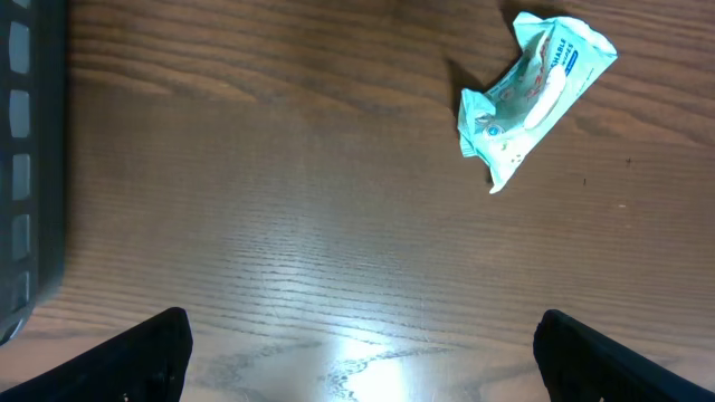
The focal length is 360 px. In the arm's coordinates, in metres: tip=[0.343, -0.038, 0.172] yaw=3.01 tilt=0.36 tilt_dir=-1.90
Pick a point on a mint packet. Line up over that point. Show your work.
Mint packet: at (509, 115)
Where the gripper would land: (342, 221)
Offset right in the picture ≈ 0.109 m
Offset up in the picture ≈ 0.076 m
Picture right, in the arm's axes = (cos(yaw), sin(yaw)) = (cos(3.01), sin(3.01)) = (-0.991, 0.131)
Picture up, in the arm's axes = (-sin(yaw), cos(yaw)) = (-0.131, -0.991)
Move = offset right * picture right + offset up * picture up = 0.109 * (-0.991, 0.131) + 0.076 * (-0.131, -0.991) = (-0.118, -0.061) m
Target = tip + move = (0.343, -0.038) + (-0.118, -0.061) = (0.225, -0.099) m
Distance to move = sqrt((-0.118)^2 + (-0.061)^2) = 0.133 m
Already lined up (within 0.02 m)? 0.133 >= 0.02, so no
